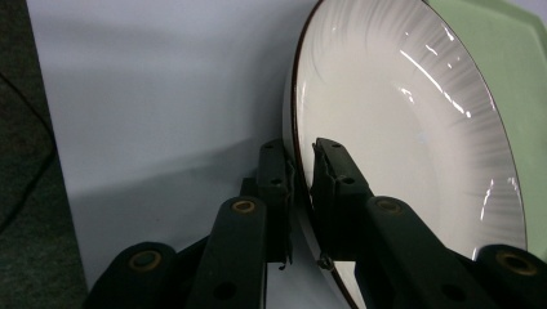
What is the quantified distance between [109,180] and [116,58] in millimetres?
41

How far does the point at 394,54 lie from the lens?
6.64 inches

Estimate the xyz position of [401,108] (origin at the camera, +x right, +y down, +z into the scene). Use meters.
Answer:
(0.080, -0.029, 0.174)

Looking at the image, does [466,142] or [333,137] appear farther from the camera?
[466,142]

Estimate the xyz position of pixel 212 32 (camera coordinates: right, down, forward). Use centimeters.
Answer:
(-2.5, -5.0, 11.5)

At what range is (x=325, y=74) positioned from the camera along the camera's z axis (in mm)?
137

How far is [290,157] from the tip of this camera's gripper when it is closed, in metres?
0.023

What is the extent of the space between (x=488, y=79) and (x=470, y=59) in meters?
0.126

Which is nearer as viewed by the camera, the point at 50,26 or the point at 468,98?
the point at 50,26

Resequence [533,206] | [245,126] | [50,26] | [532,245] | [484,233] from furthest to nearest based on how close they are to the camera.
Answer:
[533,206] → [532,245] → [484,233] → [245,126] → [50,26]

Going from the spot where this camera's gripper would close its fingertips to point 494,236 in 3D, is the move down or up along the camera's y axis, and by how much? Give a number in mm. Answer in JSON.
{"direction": "down", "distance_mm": 43}

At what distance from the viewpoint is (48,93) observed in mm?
81

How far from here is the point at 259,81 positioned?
0.123 m

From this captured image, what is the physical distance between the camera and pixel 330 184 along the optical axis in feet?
0.261

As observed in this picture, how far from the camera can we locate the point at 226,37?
4.64 inches

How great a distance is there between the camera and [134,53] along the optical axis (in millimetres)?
96

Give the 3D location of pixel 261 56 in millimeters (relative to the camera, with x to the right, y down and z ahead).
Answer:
(-6, -45, 126)

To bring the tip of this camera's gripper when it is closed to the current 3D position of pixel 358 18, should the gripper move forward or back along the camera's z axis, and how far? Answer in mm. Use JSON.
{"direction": "forward", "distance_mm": 33}

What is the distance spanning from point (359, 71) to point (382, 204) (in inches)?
4.25

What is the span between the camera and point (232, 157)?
0.108 m

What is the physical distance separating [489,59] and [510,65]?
0.066m

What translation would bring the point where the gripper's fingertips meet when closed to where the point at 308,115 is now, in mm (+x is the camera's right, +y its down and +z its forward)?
(6, -25, 9)

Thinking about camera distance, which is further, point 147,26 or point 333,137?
point 333,137

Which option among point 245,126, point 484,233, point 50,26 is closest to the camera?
point 50,26

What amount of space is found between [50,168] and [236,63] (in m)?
0.707

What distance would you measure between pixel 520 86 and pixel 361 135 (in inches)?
12.11

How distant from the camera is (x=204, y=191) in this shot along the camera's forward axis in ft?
0.325
